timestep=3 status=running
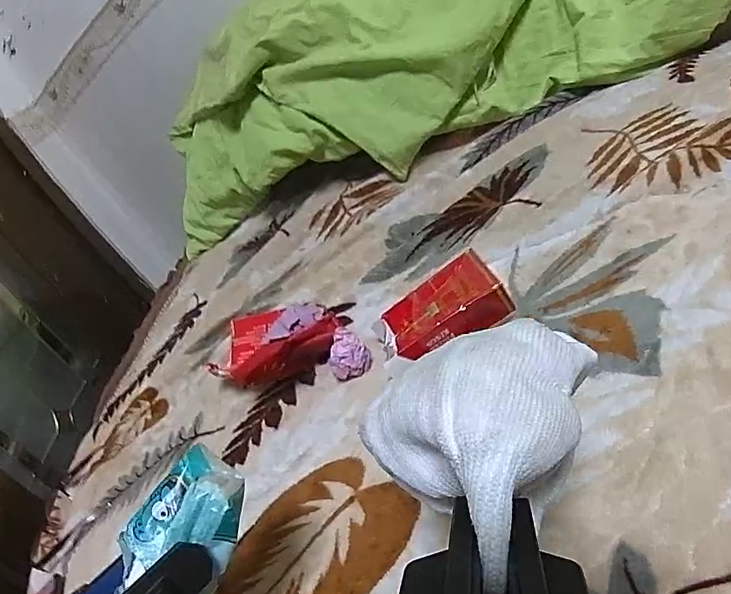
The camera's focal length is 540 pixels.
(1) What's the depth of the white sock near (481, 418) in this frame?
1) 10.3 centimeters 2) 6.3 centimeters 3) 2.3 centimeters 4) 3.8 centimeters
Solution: 1) 10.3 centimeters
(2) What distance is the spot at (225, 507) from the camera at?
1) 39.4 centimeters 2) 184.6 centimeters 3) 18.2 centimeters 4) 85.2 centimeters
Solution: 3) 18.2 centimeters
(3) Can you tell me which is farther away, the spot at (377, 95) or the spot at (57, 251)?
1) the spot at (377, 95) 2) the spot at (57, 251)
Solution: 2) the spot at (57, 251)
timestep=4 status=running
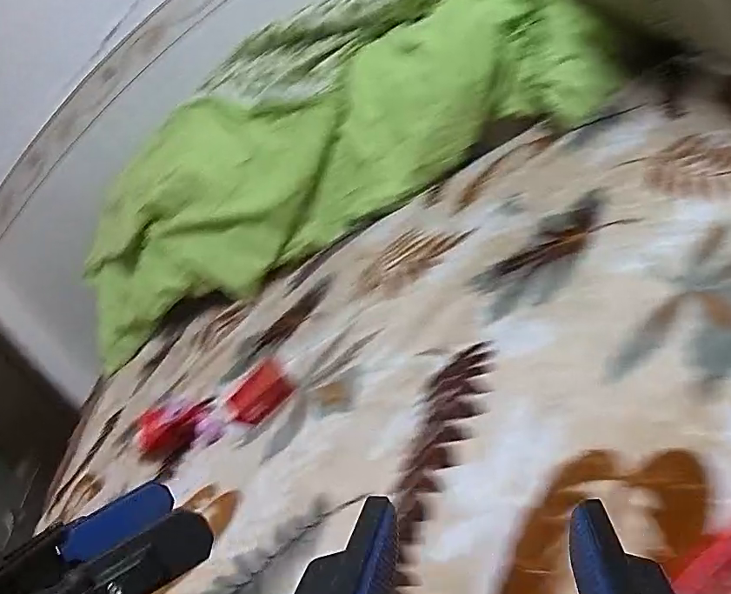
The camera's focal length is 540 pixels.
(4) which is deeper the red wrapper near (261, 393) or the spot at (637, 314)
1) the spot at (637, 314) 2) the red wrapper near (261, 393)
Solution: 2) the red wrapper near (261, 393)
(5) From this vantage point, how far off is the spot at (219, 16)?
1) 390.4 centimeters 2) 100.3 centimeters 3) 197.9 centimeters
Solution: 2) 100.3 centimeters
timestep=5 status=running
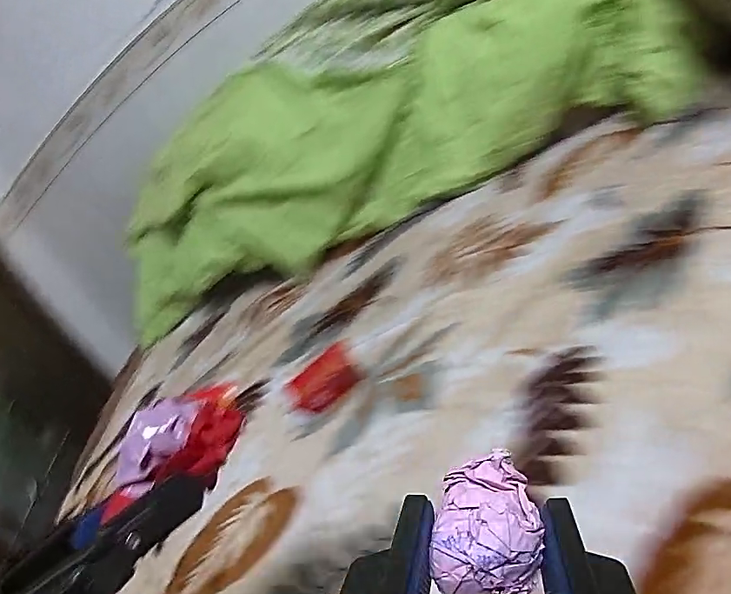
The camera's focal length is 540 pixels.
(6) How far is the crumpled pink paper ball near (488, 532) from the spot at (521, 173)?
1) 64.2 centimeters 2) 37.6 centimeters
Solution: 1) 64.2 centimeters
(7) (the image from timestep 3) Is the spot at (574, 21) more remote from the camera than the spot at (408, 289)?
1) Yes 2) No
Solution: 1) Yes
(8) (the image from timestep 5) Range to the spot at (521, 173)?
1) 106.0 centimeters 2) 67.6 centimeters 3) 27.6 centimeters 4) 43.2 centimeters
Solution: 2) 67.6 centimeters
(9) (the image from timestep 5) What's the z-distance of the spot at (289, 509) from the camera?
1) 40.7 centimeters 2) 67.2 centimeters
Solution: 1) 40.7 centimeters
